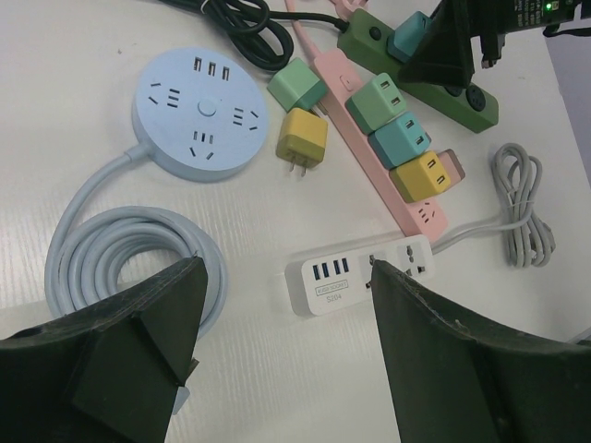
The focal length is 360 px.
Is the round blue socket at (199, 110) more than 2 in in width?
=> yes
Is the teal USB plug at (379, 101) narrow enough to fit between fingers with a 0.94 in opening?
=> no
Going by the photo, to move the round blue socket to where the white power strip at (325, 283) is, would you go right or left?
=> right
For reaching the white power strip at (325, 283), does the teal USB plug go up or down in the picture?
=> down
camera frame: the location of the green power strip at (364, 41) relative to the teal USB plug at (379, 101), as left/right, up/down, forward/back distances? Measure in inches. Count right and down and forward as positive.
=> (-0.1, -3.5, 2.5)
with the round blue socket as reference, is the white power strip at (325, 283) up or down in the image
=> down
